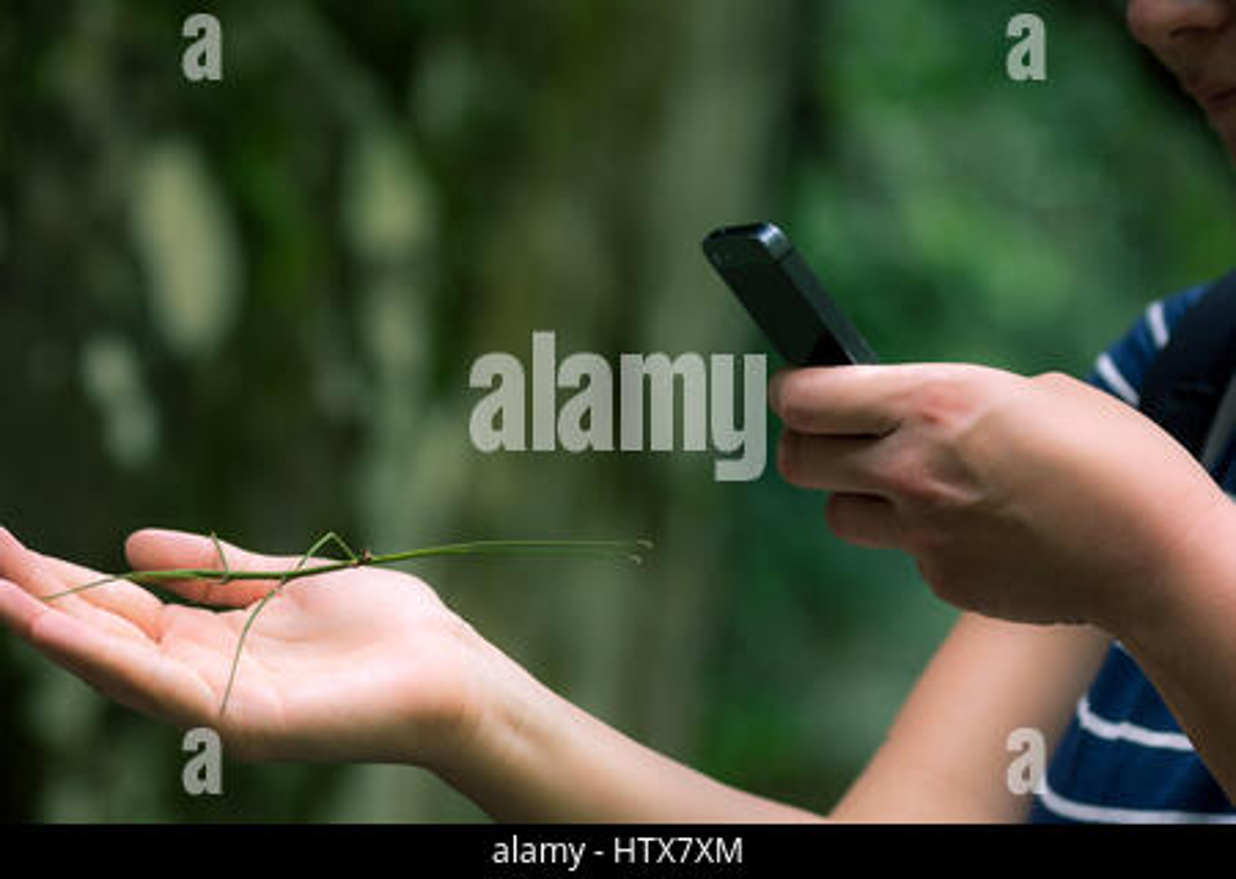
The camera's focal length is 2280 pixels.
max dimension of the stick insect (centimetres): 22.5
